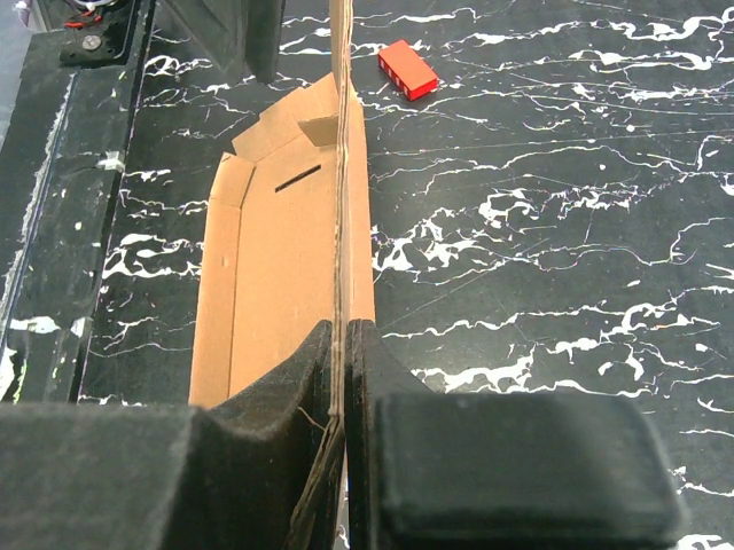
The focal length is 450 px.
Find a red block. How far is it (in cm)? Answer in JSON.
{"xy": [404, 65], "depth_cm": 40.6}
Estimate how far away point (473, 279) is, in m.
0.338
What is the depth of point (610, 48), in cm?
41.2
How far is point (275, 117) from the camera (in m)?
0.340
